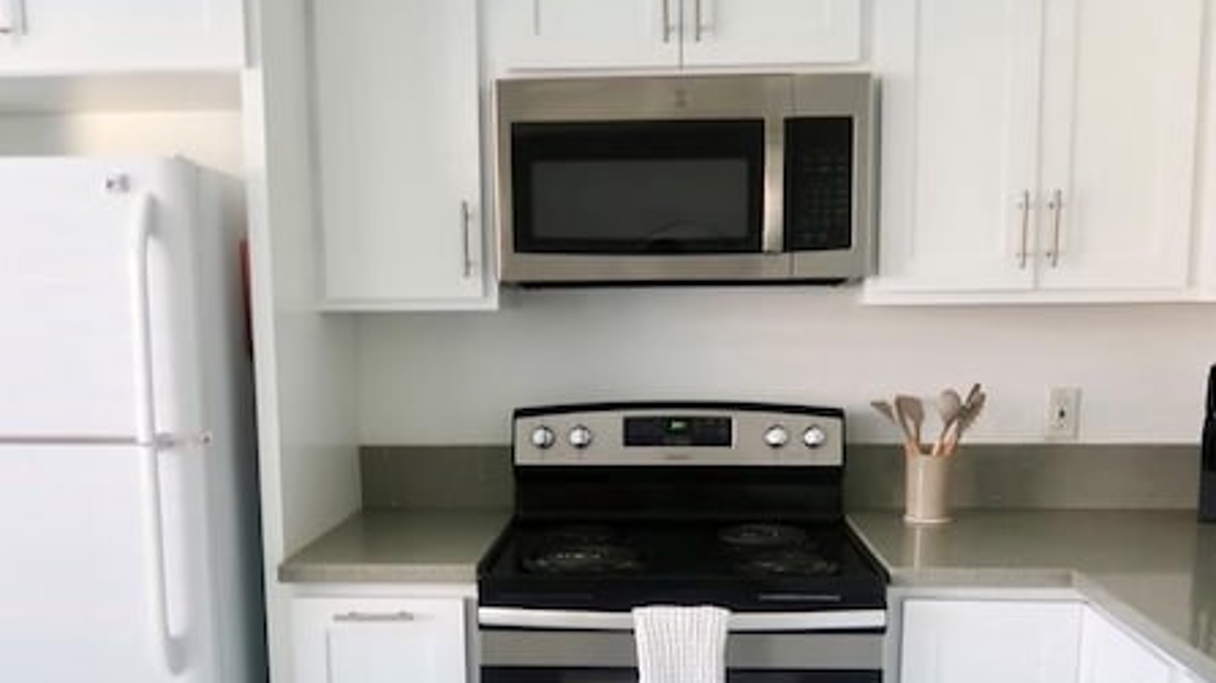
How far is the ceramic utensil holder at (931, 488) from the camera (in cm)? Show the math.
Edge pixels: (929, 453), (927, 525)
Actual span ≈ 15.8 cm
Span in the image = √((929 − 927)² + (525 − 453)²) = 72 px
Focal length ≈ 1090 px
Distance = focal length × actual span / span in the image = 1090 × 15.8 / 72 = 239.2 cm
